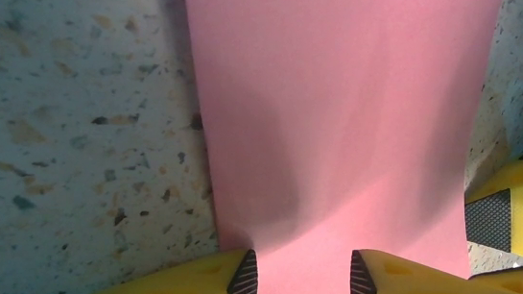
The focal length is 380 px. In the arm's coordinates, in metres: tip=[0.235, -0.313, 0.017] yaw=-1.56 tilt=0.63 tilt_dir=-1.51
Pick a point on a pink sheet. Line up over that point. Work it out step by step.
Pink sheet: pixel (342, 14)
Where the gripper would land: (286, 250)
Error right in the picture ~ 0.016 m
Error up in the picture ~ 0.058 m
Picture right, in the arm's axes = (cos(yaw), sin(yaw)) = (cos(-1.56), sin(-1.56)) = (0.011, -1.000)
Picture up, in the arm's axes = (-sin(yaw), cos(yaw)) = (1.000, 0.011)
Move = error right * picture right + error up * picture up = 0.016 * (0.011, -1.000) + 0.058 * (1.000, 0.011) = (0.058, -0.015) m
Goal = tip + move = (0.235, -0.313) + (0.058, -0.015) = (0.293, -0.328) m
Distance to move = sqrt(0.058**2 + (-0.015)**2) = 0.060 m
Lined up to begin with (within 0.02 m)? 0.060 >= 0.02, so no
